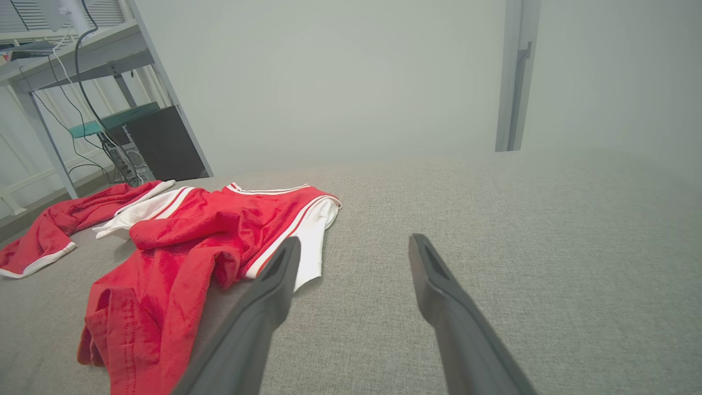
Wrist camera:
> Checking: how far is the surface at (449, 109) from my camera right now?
27.9 inches.
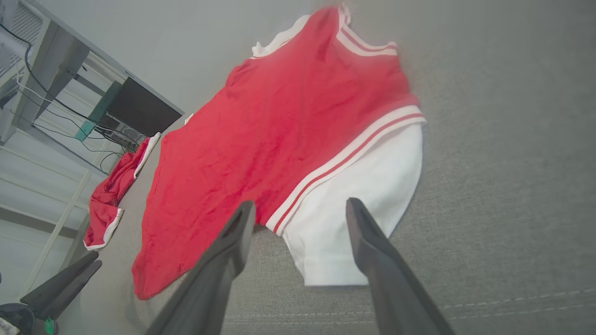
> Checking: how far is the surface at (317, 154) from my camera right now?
8.3 inches.
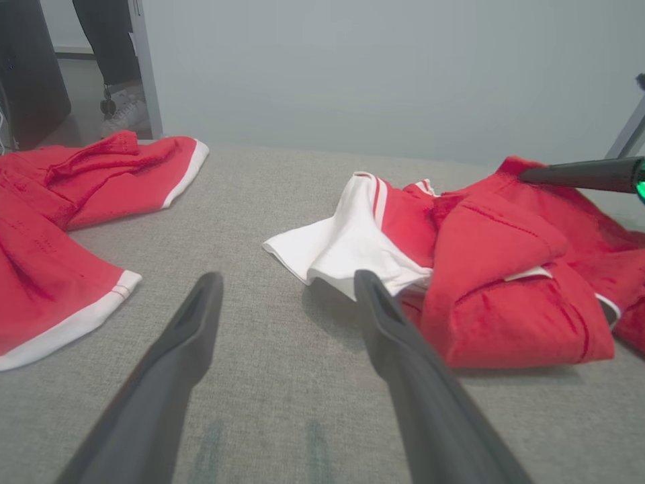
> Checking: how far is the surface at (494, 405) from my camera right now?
6.8 inches.
